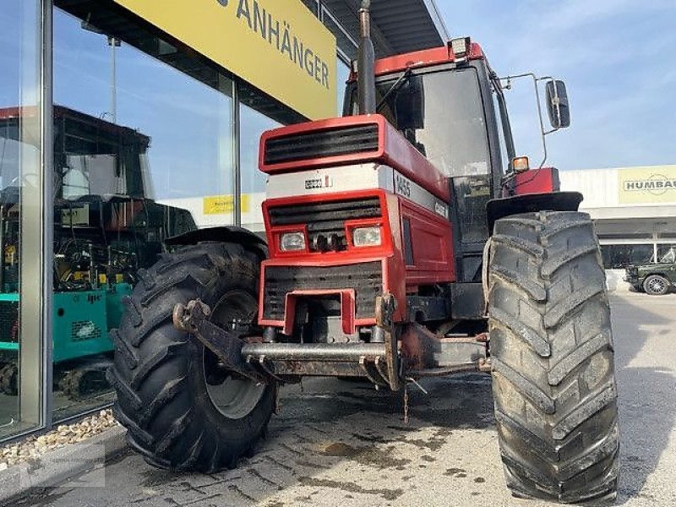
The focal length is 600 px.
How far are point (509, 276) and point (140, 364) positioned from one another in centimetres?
195

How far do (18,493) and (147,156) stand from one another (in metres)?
3.67

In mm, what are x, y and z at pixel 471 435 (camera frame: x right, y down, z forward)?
(934, 1270, 4172)

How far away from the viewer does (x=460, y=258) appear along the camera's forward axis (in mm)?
4770

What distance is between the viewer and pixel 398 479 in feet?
10.9

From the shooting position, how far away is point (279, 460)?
3709 mm

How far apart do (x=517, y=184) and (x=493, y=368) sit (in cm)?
279

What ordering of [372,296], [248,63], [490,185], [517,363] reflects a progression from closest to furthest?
1. [517,363]
2. [372,296]
3. [490,185]
4. [248,63]

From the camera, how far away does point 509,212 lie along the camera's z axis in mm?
4070

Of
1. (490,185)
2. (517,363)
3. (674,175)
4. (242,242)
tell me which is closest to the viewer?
(517,363)

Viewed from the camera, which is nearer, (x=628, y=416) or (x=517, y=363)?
(x=517, y=363)

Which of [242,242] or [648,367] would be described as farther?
[648,367]

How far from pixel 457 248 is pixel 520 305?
208 cm

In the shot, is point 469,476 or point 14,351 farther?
point 14,351

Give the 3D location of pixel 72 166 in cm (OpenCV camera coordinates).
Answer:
(-233, -76, 524)

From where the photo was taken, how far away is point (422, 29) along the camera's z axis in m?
10.9

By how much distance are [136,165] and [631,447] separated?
497cm

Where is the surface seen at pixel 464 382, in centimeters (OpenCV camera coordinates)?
(129, 131, 609)

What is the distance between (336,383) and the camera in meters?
6.05

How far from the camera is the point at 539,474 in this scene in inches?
103

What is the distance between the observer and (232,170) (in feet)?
23.5

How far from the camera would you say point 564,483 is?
259 centimetres

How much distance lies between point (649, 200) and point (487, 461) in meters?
28.5
